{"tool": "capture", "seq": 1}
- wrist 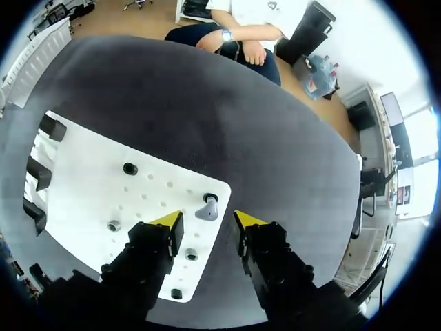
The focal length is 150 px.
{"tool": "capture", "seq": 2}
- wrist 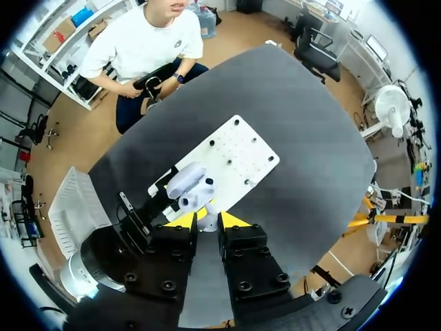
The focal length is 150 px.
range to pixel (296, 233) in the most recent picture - 0.30 meters
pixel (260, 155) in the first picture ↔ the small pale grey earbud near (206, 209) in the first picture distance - 0.10 meters
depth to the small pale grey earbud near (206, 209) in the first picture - 0.11 meters
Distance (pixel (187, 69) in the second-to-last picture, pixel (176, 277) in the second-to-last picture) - 0.25 meters
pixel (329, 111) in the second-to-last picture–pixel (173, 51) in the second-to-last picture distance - 2.13 meters
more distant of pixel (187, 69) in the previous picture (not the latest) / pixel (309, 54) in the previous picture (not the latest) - Pixel (309, 54) in the previous picture (not the latest)
